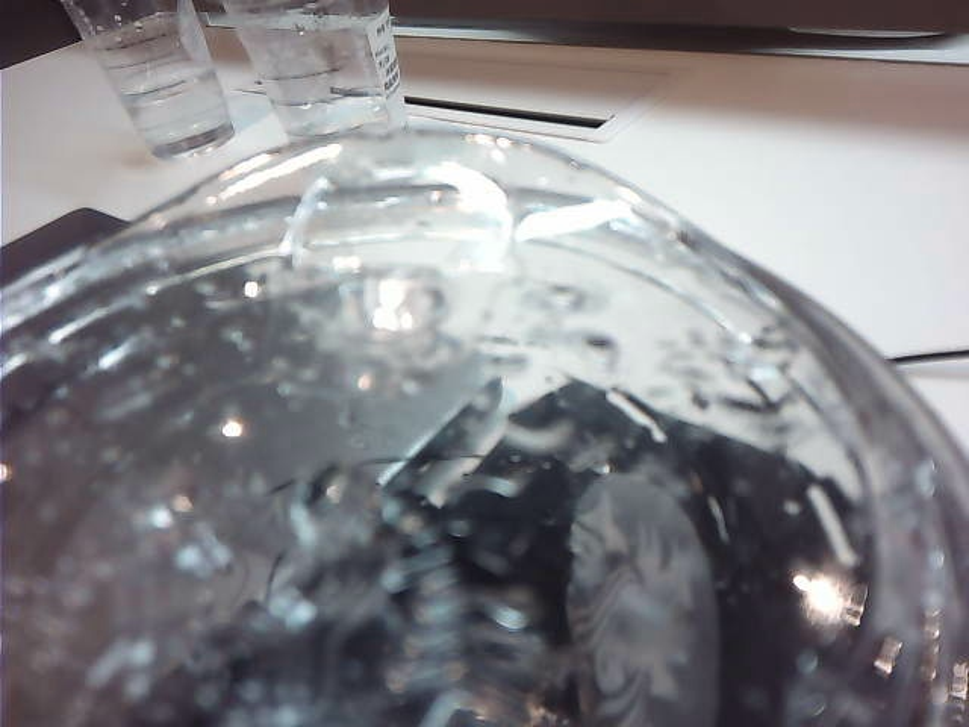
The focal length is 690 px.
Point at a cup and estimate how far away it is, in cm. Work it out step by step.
Position in the image: (149, 46)
Opposite edges: (114, 87), (203, 36)
Apparent size = sqrt((203 - 114)^2 + (87 - 36)^2) = 103 px
Real size: about 7.3 cm
Depth = focal length * real size / apparent size = 690 * 7.3 / 103 = 48.9 cm
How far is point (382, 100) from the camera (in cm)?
38.1
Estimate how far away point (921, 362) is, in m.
0.234
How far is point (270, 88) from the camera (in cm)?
37.0
